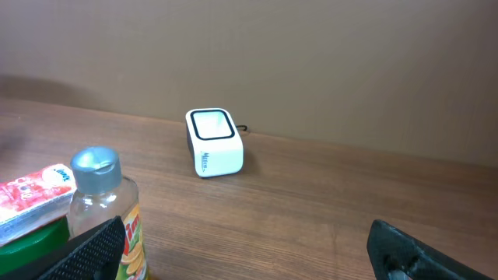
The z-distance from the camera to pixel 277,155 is 543 mm.
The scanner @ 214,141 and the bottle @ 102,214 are 269 mm apart.
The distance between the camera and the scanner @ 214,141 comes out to 446 mm.
